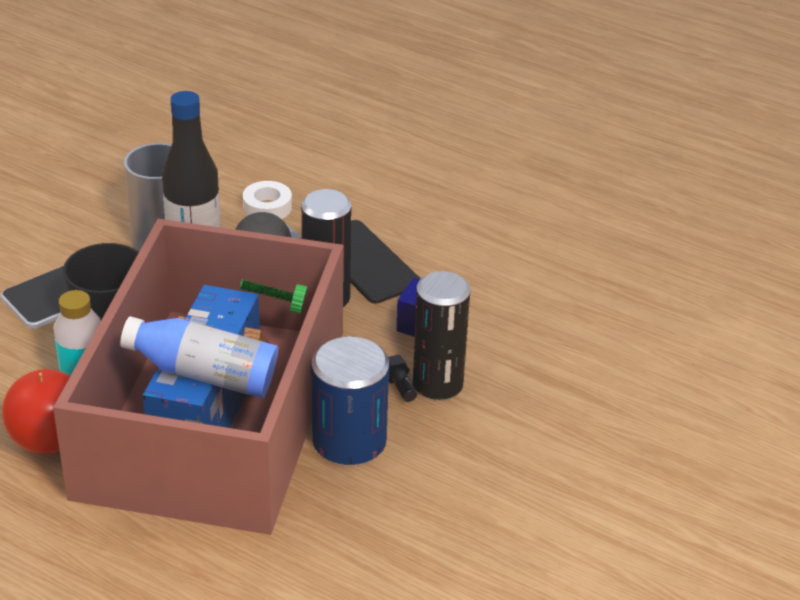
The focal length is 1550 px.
Going by depth from the camera, is the bottle at (204,353) the nearer one relative to the point at (256,210)? (yes/no)
Yes.
i need the depth for the point at (205,205)
1.66 m.
is the can at (350,400) closer than 3.2 m to the camera
(yes/no)
Yes.
Tell me the distance between the camera and the bolt at (401,378).
1.59 m.
Tell me the distance between the camera and the point at (324,247).
1.60 m.
Kindly provide the distance between the bolt at (401,378) and the bottle at (204,353).
0.24 m.
Checking: how far is the point at (324,247) from the can at (350,400)?
0.20 m.
